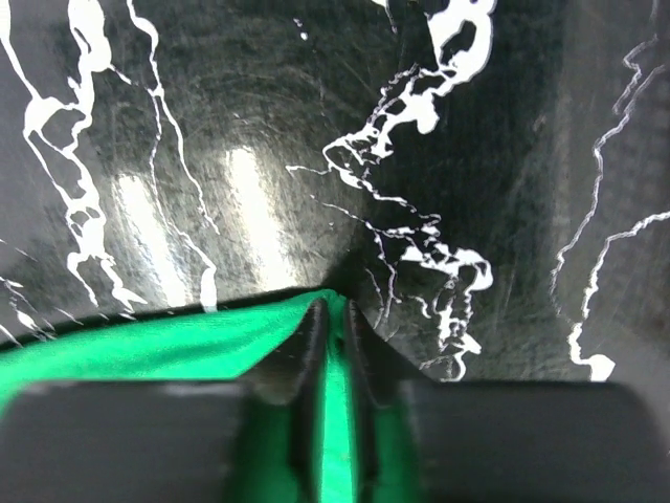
3D distance between the point at (87,46) and the point at (471,87)	11.3 cm
the point at (184,302) to the point at (318,66) dist	10.2 cm
closer to camera (the point at (184,302) vs the point at (270,55))	the point at (270,55)
distance from camera to the point at (628,246)	12.5 cm
